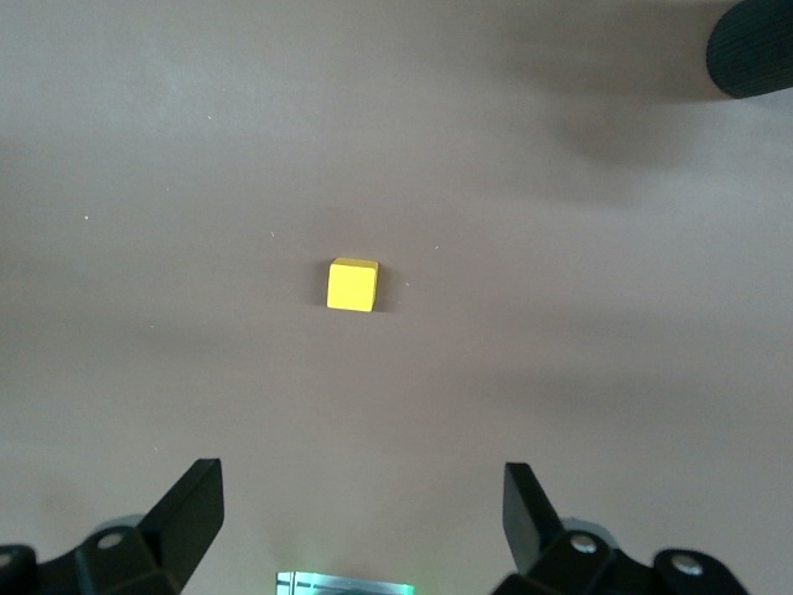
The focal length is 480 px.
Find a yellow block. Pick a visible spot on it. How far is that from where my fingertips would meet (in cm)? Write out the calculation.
Where the fingertips would meet: at (367, 474), depth ~ 16.4 cm
Yellow block: at (353, 278), depth ~ 52.1 cm
Forward = object depth - fingertip depth = 52.1 - 16.4 = 35.7 cm
Right of the fingertips ~ -3.9 cm
Down from the fingertips ~ -8.3 cm
Straight-line distance = sqrt(forward**2 + right**2 + down**2) = sqrt(35.7**2 + (-3.9)**2 + (-8.3)**2) = 36.9 cm
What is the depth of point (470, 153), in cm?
53.4
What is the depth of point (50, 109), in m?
0.53
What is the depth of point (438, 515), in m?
0.65
